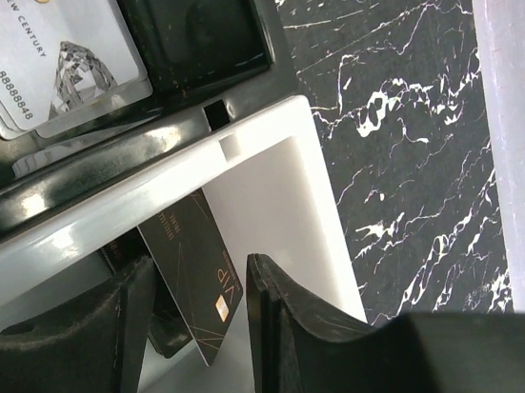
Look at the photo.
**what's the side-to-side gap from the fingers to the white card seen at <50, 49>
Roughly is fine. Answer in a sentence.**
The TCP must translate sideways to align with the white card seen at <50, 49>, by 5 centimeters to the left.

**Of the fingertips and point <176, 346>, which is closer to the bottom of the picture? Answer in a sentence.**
Point <176, 346> is nearer the bottom of the picture than the fingertips.

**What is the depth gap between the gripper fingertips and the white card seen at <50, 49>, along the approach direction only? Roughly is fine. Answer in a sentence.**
Measured along the approach axis, the fingertips are short of the white card seen at <50, 49> by 5 centimeters.

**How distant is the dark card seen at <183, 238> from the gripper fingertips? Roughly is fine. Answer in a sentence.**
From the fingertips, the distance to the dark card seen at <183, 238> comes to 2 centimeters.

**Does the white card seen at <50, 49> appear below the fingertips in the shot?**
No.

